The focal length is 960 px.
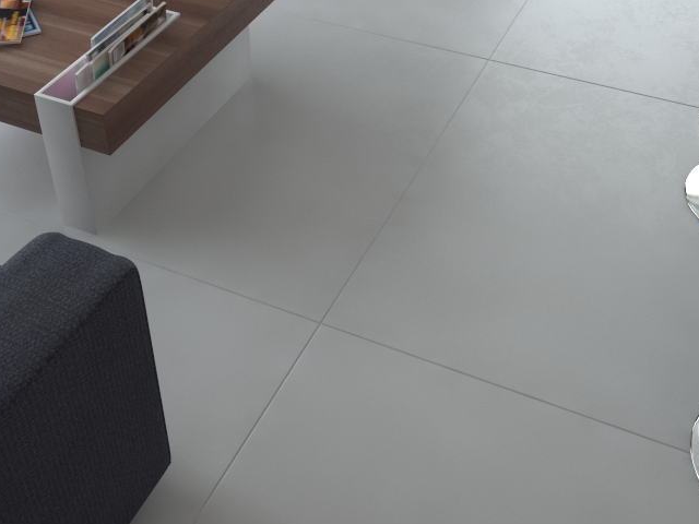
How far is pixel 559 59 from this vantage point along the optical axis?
2.64 meters

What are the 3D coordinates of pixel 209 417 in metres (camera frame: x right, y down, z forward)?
(-0.25, 0.28, 1.75)

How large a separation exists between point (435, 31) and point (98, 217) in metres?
1.18

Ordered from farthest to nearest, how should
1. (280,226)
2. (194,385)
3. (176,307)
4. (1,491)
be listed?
(280,226)
(176,307)
(194,385)
(1,491)

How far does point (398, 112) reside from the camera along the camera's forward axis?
2.44 m

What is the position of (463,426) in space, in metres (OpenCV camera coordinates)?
(0.20, 0.29, 1.75)

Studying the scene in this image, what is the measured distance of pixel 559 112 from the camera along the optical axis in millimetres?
2449

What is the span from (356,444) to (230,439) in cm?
22

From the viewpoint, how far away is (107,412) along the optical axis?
137cm

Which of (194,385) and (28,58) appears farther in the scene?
(28,58)

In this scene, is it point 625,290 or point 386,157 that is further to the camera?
point 386,157

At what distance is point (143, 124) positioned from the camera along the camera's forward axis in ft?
6.98

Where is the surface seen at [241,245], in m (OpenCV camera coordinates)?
(-0.23, -0.04, 2.08)

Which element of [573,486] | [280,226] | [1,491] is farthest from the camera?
[280,226]

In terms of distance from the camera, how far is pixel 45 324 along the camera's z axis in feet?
4.01

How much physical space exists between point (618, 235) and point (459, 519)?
80cm

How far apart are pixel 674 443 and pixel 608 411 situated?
12 centimetres

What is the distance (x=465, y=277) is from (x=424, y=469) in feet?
1.56

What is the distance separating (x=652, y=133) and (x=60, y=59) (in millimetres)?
1417

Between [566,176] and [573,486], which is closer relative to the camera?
[573,486]

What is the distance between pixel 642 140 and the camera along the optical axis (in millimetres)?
2369

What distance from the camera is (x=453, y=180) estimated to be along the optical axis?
7.37 ft

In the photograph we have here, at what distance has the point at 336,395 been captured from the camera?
5.87ft
